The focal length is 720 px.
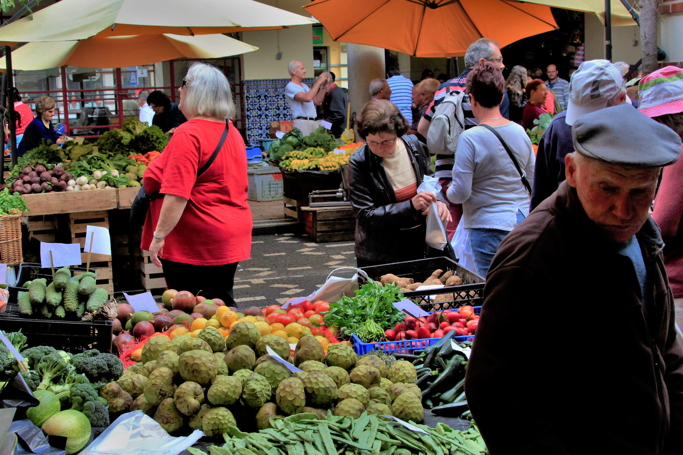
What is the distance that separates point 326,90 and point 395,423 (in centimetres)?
991

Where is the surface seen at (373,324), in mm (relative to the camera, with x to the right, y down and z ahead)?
(159, 492, 3647)

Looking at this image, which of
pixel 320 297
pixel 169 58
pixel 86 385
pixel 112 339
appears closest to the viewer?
pixel 86 385

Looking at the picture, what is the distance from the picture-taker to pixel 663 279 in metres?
1.94

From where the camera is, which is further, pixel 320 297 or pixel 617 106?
pixel 320 297

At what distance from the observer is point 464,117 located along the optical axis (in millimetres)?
5796

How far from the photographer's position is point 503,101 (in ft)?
21.7

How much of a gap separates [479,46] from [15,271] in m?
4.22

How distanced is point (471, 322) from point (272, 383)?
124 centimetres

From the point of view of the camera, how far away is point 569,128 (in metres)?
3.86

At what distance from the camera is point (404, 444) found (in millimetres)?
2716

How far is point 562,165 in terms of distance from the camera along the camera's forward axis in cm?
385

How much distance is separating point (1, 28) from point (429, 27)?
15.1 ft

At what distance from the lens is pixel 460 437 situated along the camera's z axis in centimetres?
277

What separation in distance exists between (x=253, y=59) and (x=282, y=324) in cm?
1191

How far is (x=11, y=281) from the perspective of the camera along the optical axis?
4.80 meters

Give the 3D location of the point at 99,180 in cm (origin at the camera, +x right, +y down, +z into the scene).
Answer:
(-255, -49, 744)

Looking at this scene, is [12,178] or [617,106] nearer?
[617,106]

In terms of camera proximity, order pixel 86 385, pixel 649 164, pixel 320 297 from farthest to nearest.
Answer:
1. pixel 320 297
2. pixel 86 385
3. pixel 649 164

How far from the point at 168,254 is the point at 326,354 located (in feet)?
5.76

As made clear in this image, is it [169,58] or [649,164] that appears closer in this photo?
[649,164]

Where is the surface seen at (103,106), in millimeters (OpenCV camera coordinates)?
(-4884, -2471, 14504)

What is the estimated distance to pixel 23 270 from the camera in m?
4.14
